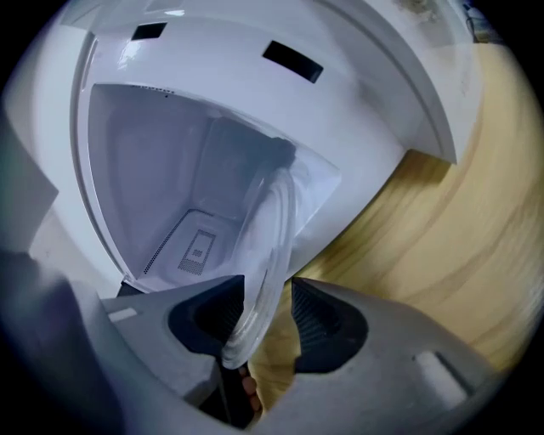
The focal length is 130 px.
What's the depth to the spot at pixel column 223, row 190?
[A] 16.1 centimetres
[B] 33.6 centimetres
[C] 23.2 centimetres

B

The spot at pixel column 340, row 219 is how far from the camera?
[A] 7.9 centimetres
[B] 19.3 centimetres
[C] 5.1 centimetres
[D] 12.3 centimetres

A

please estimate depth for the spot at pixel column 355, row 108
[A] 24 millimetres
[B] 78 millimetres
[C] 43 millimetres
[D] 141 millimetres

C

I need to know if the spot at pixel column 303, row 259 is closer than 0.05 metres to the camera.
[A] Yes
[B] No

B

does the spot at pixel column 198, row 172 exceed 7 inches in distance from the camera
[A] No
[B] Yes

B

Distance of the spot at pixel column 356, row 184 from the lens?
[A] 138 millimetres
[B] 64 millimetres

B

